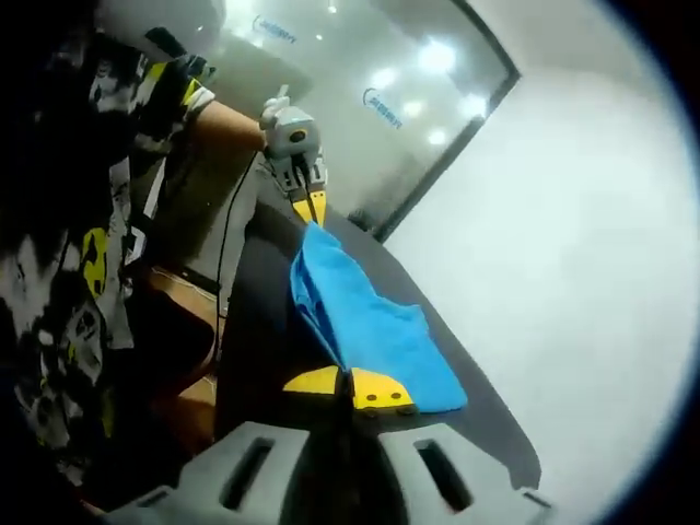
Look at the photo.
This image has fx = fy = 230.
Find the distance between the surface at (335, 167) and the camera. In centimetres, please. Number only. 102.7
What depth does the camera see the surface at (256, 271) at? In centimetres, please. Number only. 25.4
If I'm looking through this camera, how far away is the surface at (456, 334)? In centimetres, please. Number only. 71.0
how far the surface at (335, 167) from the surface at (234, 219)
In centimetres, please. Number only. 55.6
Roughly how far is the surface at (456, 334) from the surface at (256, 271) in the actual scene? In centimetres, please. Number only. 70.5
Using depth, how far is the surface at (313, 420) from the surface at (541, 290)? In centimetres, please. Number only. 76.3
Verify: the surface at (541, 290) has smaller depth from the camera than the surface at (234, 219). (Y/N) Y
